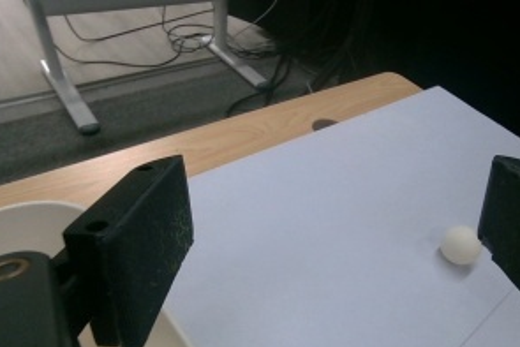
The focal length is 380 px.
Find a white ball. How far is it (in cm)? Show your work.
Pixel: (460, 249)
Endpoints: (444, 236), (478, 254)
Size in pixels = sqrt((478 - 444)**2 + (254 - 236)**2) = 38 px
Real size ~ 3.7 cm
Depth = focal length * real size / size in pixels = 380 * 3.7 / 38 = 37.0 cm
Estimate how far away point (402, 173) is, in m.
0.488
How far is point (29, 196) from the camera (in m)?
0.384
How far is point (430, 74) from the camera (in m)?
1.495
